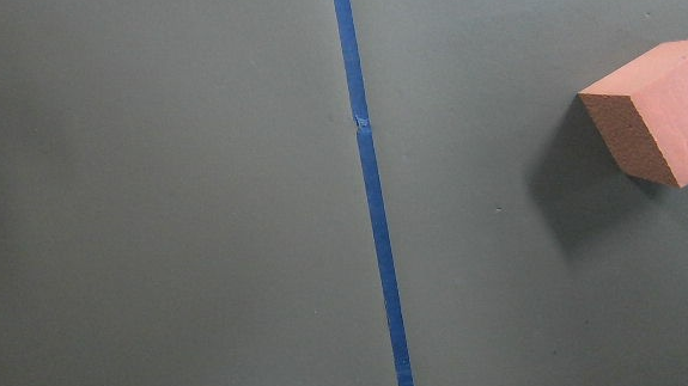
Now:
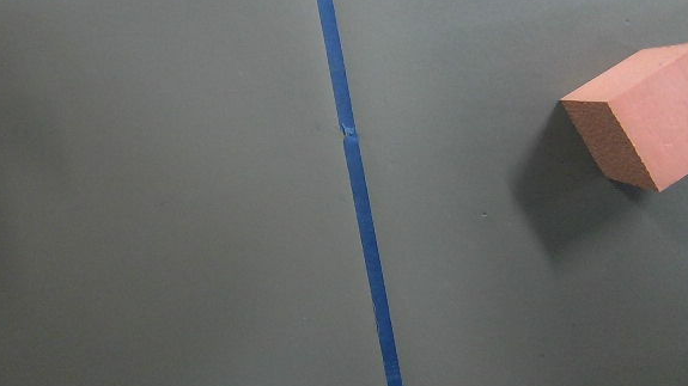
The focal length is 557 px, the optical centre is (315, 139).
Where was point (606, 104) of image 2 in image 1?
[628, 98]
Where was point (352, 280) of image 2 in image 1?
[363, 273]
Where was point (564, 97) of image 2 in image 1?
[582, 90]
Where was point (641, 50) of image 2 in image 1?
[662, 44]
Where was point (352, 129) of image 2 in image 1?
[365, 120]
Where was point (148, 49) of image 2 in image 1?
[159, 36]
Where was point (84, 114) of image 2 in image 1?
[93, 101]
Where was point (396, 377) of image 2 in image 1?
[407, 372]
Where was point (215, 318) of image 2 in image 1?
[224, 310]
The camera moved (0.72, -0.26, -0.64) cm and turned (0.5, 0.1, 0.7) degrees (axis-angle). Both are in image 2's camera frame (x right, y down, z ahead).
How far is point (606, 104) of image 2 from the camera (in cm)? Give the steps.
Match in image 1: (628, 98)
Lens distortion: small
With the camera's turn undone = (628, 98) rotated by (-0.5, -0.1, -0.7) degrees = (626, 99)
Parallax in x = 626 - 606 = 20 px
Pixels from centre = 626 - 315 = 311 px
Depth = (focal length * move right - pixels from centre * move ahead) / parallax = (557 * 0.72 - 311 * (-0.64)) / 20 = (401.04 - (-199.04)) / 20 = 600.08 / 20 = 30.0 cm
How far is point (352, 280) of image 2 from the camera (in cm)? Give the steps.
Match in image 1: (363, 273)
Lens distortion: small
With the camera's turn undone = (363, 273) rotated by (-0.5, -0.1, -0.7) degrees = (364, 278)
Parallax in x = 364 - 352 = 12 px
Pixels from centre = 364 - 315 = 49 px
Depth = (focal length * move right - pixels from centre * move ahead) / parallax = (557 * 0.72 - 49 * (-0.64)) / 12 = (401.04 - (-31.36)) / 12 = 432.4 / 12 = 36.0 cm
